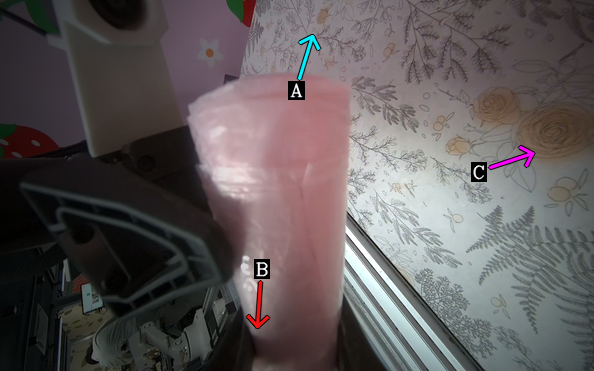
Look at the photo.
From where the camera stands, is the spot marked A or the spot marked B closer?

the spot marked B

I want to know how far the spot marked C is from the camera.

approx. 16.6 centimetres

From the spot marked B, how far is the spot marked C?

approx. 23.5 centimetres

